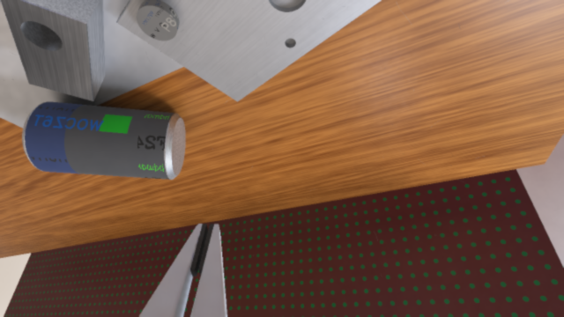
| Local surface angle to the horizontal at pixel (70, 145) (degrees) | 47 |
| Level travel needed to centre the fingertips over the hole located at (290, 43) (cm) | 4.3 |
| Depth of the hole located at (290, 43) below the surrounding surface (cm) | 0.4 |
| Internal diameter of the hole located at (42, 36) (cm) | 2.1 |
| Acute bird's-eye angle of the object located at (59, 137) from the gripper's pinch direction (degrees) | 7 |
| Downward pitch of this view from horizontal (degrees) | 31 |
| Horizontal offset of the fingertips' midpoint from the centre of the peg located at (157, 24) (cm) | 5.3 |
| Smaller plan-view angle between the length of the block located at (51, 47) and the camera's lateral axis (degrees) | 63 |
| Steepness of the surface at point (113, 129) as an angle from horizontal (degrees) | 78 |
